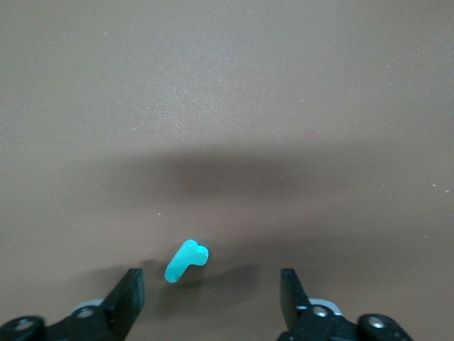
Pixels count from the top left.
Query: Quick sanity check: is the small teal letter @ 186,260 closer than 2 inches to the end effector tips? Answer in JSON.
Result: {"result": true}
